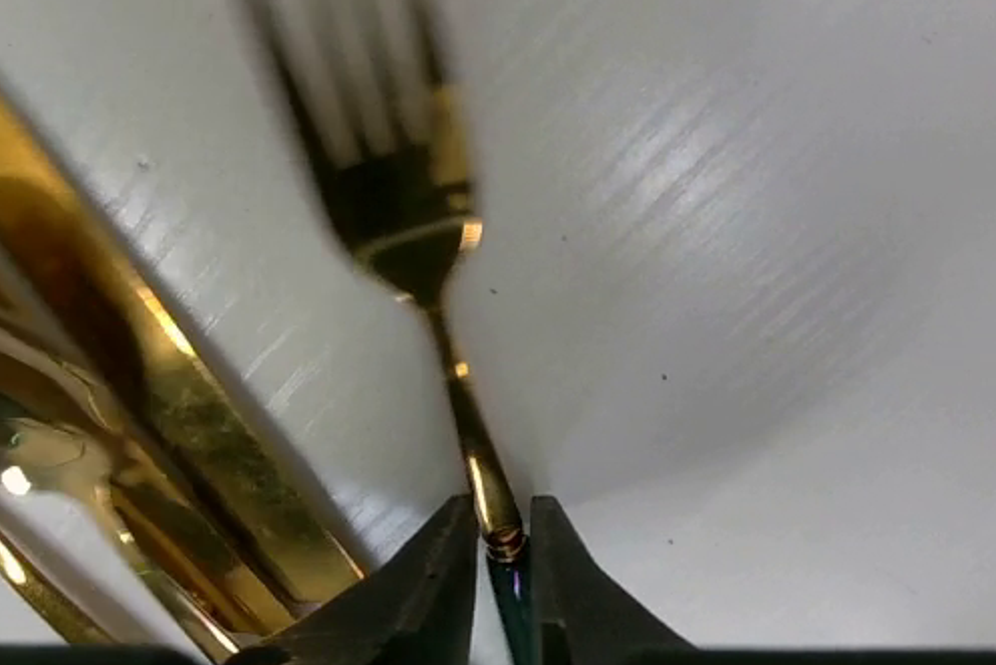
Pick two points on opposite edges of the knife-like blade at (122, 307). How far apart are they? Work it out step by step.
Actual size ≈ 1.3 cm
Edge pixels: (78, 342), (151, 286)
Apparent size = sqrt((151 - 78)^2 + (342 - 286)^2) = 92 px
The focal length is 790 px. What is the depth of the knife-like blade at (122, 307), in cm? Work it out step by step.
Depth = focal length * actual size / apparent size = 790 * 1.3 / 92 = 11.2 cm
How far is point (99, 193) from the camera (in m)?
0.11
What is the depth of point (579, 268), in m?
0.13
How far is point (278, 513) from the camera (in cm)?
13.5
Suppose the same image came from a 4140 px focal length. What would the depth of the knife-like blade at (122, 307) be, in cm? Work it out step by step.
Depth = focal length * actual size / apparent size = 4140 * 1.3 / 92 = 58.5 cm
